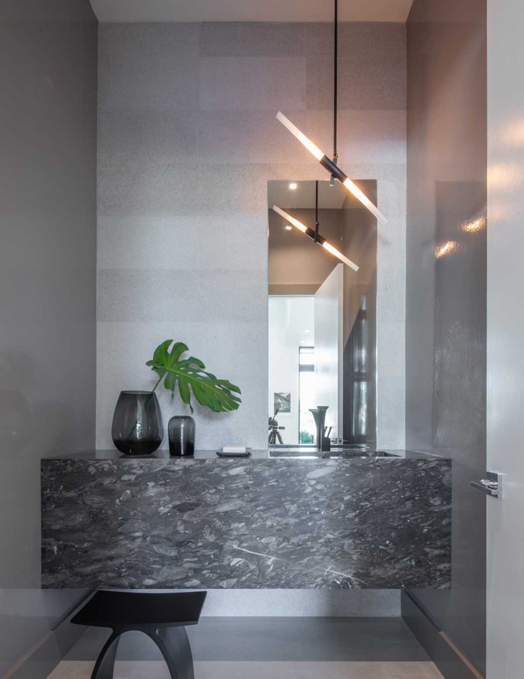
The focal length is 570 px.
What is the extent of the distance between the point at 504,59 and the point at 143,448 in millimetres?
1846

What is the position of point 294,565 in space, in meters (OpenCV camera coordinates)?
(0.12, 0.86, 2.15)

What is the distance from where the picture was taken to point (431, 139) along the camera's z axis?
2.32m

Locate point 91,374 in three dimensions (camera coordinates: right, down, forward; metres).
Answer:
(-0.78, 0.16, 2.57)

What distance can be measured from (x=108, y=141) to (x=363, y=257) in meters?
1.33

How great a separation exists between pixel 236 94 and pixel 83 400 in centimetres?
159

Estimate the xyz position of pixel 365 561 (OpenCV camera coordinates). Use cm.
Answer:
(39, 84, 215)

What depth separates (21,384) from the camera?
1.86 meters

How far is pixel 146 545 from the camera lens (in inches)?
84.4

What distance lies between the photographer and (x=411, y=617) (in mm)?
2465

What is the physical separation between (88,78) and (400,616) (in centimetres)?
285

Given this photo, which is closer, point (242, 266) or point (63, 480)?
point (63, 480)

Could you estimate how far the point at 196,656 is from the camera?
2271 millimetres

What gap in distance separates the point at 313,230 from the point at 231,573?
1526mm

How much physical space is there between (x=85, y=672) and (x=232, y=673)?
21.6 inches

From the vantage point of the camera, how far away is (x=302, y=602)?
2611 mm

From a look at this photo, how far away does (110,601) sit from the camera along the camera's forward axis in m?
2.02

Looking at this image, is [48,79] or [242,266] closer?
[48,79]

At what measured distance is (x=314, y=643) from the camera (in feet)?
7.77

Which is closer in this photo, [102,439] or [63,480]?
[63,480]

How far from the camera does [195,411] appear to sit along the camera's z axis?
8.61 ft
